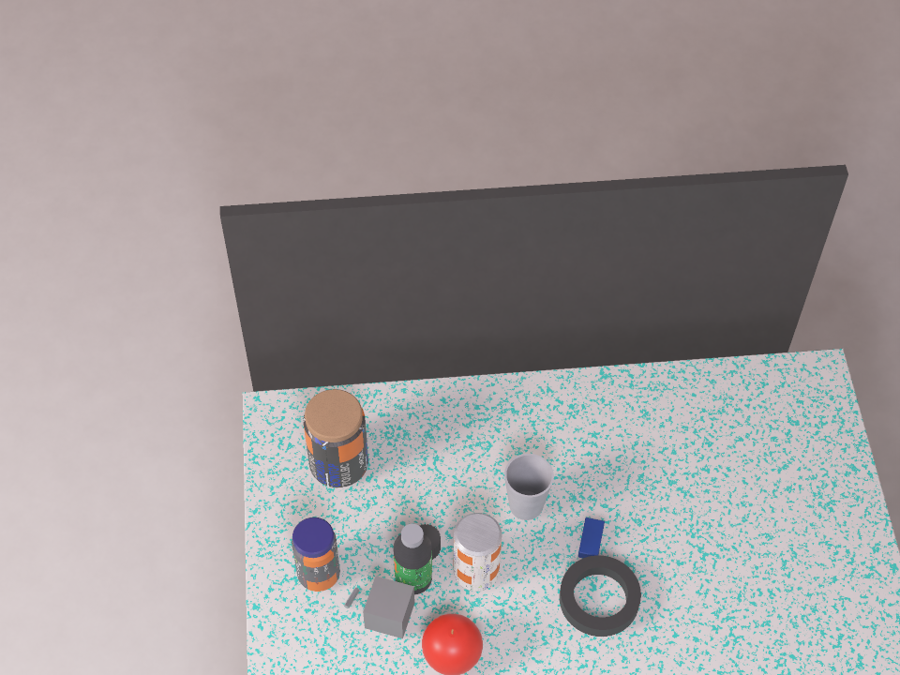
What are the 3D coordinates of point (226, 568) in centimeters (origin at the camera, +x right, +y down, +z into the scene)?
(-41.8, 43.2, 288.0)

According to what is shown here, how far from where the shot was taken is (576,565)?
2.183 m

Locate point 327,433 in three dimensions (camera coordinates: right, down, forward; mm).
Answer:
(-172, 135, 2160)

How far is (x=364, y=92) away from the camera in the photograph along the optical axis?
354.9 centimetres

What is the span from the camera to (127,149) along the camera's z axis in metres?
3.449

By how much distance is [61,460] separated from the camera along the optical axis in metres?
3.006

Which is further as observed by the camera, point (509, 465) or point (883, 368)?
point (883, 368)

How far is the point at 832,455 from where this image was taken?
231.3cm

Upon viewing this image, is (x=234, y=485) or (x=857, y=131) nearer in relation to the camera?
(x=234, y=485)

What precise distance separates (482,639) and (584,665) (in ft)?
0.492

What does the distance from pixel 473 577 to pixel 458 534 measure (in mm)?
80

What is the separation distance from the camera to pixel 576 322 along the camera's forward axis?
8.660ft

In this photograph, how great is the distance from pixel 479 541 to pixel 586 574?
7.50 inches

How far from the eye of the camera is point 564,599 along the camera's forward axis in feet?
7.069

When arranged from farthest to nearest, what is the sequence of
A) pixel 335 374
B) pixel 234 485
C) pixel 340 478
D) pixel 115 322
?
pixel 115 322, pixel 234 485, pixel 335 374, pixel 340 478

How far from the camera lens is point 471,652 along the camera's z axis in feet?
6.787

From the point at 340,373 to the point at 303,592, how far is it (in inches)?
23.68
